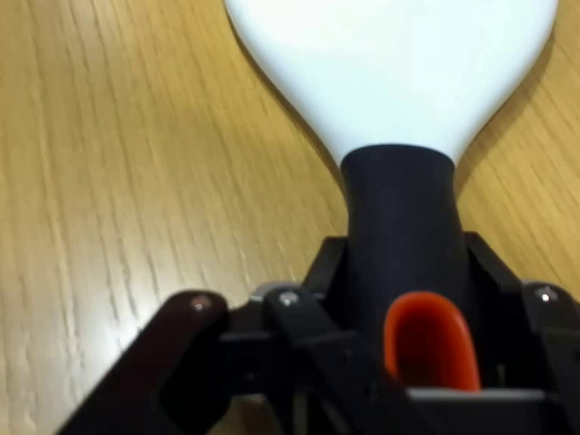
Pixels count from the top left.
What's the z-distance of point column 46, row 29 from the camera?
223 millimeters
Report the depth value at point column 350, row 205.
163 millimeters
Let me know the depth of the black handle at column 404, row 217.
149 millimeters
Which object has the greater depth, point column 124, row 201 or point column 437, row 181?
Point column 124, row 201
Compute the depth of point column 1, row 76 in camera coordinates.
208 millimeters
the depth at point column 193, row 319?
115 millimeters
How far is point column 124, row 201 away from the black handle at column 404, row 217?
93 millimeters
